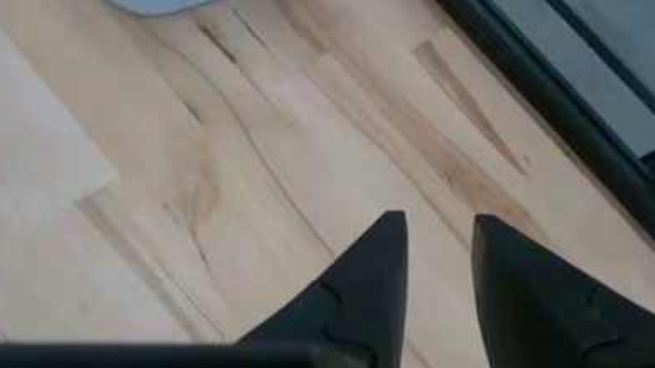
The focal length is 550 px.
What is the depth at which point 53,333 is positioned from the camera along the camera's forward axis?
224 millimetres

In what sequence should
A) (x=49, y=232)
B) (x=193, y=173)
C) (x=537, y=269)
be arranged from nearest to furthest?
(x=537, y=269)
(x=49, y=232)
(x=193, y=173)

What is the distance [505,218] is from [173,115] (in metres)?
0.18

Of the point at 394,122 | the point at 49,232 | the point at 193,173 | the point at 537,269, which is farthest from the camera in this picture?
the point at 394,122

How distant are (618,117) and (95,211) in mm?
1819

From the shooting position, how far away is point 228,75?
0.29 m

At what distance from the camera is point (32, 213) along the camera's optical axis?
240mm

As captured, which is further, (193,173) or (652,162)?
(652,162)

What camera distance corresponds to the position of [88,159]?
0.26 meters

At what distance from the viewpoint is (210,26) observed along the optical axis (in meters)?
0.30

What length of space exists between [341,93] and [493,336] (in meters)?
0.23

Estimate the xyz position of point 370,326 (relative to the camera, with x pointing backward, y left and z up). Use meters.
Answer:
(-0.064, -0.005, -0.016)

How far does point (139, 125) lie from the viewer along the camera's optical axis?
0.27 meters

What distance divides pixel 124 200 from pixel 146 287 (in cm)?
4.0

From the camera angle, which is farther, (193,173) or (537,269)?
(193,173)

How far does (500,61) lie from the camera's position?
34.7 cm

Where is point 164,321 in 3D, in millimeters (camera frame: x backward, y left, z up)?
(-236, 65, -55)

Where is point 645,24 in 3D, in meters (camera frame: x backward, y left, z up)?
(-1.977, -1.242, 0.620)

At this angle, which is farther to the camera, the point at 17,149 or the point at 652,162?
the point at 652,162

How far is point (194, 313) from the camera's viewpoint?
0.789 feet

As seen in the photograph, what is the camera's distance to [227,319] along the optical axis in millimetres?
243

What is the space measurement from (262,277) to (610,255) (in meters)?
0.20

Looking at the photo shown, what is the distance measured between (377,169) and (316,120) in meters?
0.04
